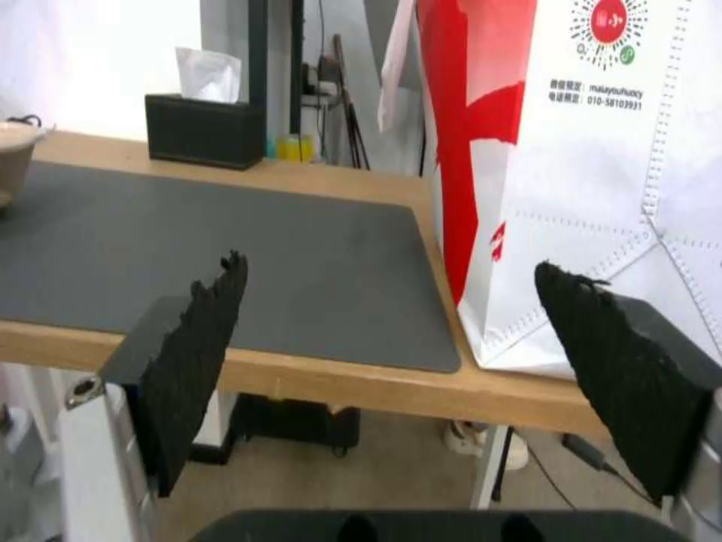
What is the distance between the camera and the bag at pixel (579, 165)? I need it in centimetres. ~23.6 centimeters
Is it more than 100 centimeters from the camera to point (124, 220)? no
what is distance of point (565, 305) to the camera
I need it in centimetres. ~11.3 centimeters
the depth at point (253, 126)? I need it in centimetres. ~79.2 centimeters
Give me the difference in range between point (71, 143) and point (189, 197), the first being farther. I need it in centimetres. ~20.6 centimeters
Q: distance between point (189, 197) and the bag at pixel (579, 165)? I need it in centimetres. ~52.7 centimeters
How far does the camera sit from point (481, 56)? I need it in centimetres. ~25.1 centimeters
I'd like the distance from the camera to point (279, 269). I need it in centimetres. ~39.6 centimeters
